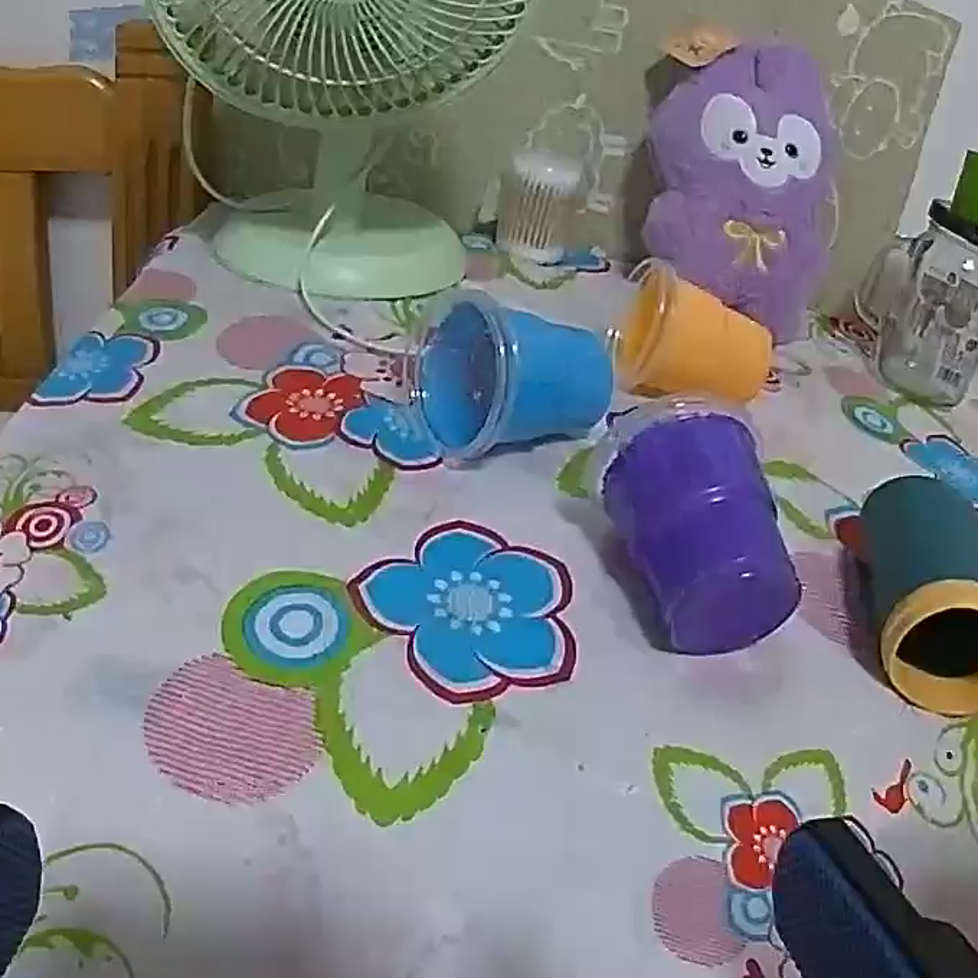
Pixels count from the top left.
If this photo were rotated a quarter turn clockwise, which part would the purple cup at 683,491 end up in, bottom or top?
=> bottom
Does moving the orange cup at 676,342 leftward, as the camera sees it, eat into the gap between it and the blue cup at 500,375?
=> yes
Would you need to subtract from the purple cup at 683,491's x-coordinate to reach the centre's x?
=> yes
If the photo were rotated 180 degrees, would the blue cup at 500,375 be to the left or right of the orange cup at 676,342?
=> right
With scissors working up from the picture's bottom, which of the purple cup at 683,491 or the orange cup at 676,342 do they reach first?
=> the purple cup
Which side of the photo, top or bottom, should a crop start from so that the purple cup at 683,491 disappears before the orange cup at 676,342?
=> bottom
